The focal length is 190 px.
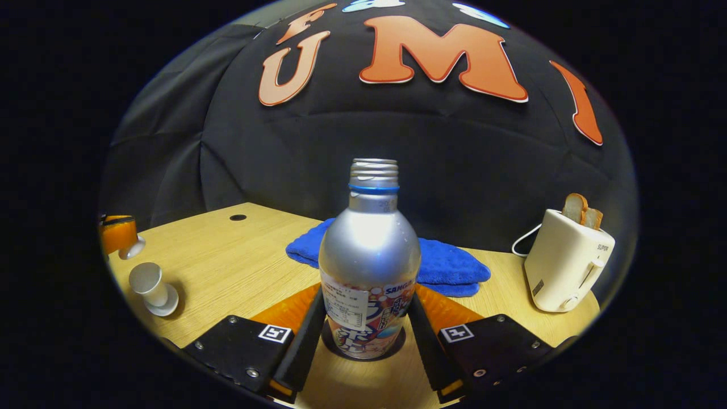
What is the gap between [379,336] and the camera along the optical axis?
9.7 centimetres

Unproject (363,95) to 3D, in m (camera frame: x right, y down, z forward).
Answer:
(-0.002, -0.248, 0.286)

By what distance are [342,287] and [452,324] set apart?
0.224 feet

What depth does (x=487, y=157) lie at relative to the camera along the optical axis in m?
0.258

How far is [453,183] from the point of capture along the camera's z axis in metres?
0.308

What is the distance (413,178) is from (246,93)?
0.585 m

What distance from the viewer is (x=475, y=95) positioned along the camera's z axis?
20.9cm

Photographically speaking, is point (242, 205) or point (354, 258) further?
point (242, 205)

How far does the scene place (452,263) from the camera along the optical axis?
0.260 meters

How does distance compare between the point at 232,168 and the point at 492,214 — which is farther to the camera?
the point at 232,168

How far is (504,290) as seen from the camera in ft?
0.700

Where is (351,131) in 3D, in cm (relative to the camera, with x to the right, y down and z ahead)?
(-2.7, -17.7, 33.6)

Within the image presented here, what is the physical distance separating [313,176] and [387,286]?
39.9cm

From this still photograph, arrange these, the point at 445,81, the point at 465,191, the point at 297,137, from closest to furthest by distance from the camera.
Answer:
the point at 445,81
the point at 465,191
the point at 297,137

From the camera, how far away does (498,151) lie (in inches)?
9.61

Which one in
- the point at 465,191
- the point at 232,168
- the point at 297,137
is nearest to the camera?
the point at 465,191

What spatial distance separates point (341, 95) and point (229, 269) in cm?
41.7

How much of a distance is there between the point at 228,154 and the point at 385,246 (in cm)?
67.0

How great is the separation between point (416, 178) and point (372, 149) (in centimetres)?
10.6

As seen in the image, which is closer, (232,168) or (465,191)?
(465,191)

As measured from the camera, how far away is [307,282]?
0.226 m

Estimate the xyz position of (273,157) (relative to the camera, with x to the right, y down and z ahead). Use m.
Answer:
(-0.253, -0.162, 0.441)

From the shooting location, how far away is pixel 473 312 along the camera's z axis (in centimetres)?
8.1
